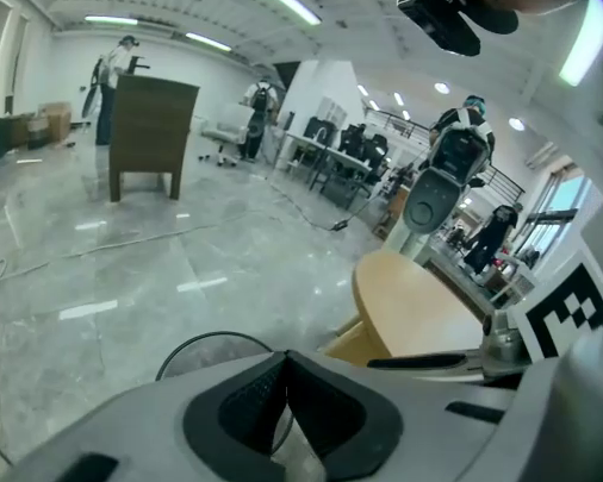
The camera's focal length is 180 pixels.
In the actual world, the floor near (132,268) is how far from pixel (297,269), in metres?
around 0.81 metres
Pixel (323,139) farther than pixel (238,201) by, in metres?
around 1.91 metres
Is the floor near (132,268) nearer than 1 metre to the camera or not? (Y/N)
Y
